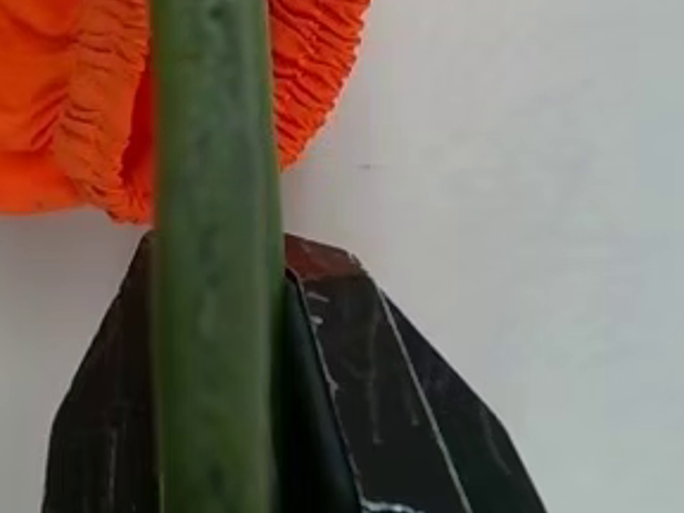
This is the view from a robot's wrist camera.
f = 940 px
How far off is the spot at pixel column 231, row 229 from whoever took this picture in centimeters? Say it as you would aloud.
six centimetres
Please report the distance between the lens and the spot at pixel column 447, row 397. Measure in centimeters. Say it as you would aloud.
seven centimetres
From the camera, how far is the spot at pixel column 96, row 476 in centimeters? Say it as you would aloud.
six centimetres
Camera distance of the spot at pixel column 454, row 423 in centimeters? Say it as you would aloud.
seven centimetres
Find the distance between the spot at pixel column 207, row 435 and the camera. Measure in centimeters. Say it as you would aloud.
six centimetres
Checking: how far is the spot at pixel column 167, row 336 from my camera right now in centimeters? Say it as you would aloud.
six centimetres
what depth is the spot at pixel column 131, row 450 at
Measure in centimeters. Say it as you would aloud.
six centimetres
